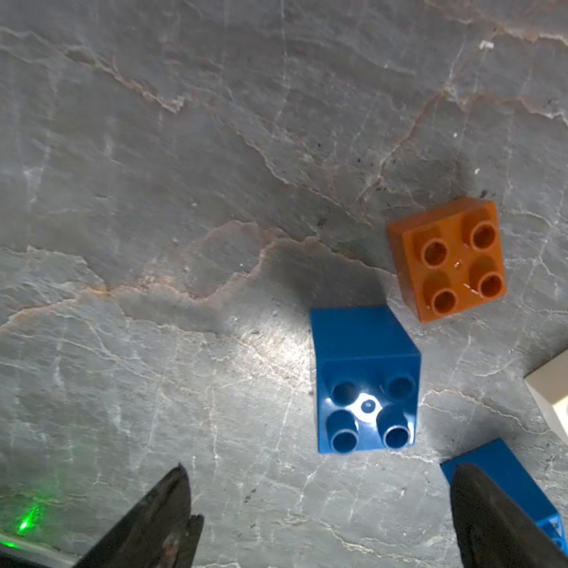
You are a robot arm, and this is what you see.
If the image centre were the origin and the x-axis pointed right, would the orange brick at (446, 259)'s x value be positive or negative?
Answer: positive
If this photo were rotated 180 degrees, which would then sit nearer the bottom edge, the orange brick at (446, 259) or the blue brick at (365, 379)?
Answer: the orange brick
